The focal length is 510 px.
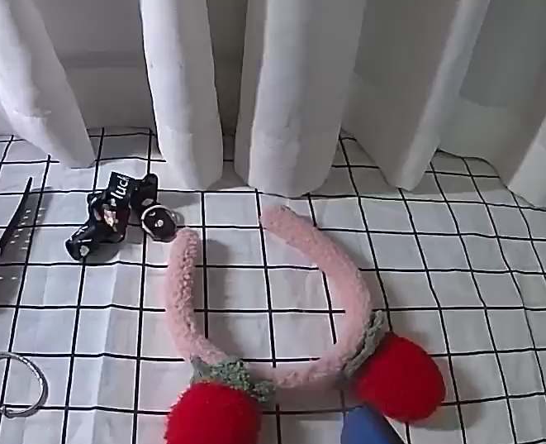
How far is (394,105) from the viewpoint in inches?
17.09

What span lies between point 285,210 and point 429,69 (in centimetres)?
16.6

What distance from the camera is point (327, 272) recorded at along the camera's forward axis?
1.284 feet

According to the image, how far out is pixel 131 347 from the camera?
333mm

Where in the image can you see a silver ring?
(10, 385)

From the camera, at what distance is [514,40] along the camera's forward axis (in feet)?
1.373

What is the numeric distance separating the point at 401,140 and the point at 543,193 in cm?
18.2

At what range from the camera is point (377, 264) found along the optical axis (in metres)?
0.417

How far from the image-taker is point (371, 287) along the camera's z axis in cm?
40.2

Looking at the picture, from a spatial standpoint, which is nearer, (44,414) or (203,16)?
(44,414)

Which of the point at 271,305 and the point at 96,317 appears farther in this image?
the point at 271,305

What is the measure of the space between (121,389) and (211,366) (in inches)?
2.54

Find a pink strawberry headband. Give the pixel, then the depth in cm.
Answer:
(270,312), 37.2 cm

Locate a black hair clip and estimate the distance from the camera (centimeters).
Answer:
[116,212], 38.3 centimeters

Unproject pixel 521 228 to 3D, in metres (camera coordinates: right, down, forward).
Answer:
(0.257, 0.000, 0.477)

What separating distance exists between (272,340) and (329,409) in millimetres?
65

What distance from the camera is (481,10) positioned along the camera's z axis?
1.124ft

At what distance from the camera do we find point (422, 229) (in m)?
0.452

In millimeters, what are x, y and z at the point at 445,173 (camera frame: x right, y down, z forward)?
(181, -52, 507)

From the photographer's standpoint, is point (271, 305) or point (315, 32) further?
point (271, 305)
